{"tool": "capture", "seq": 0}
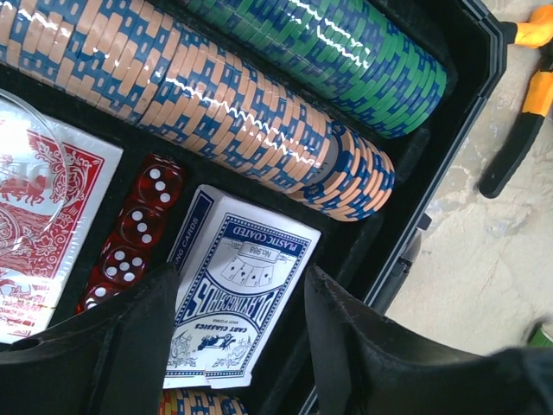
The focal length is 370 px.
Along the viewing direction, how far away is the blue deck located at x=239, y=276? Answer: 16.7 cm
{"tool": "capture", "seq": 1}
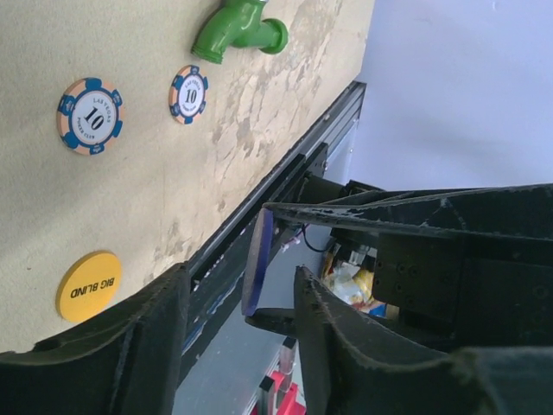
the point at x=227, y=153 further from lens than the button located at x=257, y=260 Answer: yes
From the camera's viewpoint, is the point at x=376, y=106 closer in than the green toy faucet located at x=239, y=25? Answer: no
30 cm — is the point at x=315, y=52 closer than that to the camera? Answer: no
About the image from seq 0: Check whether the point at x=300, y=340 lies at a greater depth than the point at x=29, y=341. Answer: yes
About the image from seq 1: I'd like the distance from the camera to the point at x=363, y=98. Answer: 73.2 cm
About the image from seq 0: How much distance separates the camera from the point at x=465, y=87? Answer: 16.8 cm
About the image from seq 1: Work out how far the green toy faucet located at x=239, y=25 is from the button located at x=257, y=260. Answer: 17.0 cm
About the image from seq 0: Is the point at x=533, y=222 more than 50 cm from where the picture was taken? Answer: no
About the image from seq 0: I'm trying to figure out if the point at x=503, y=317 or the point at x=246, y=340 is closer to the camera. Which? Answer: the point at x=246, y=340
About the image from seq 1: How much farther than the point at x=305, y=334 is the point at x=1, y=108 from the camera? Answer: 3.7 cm
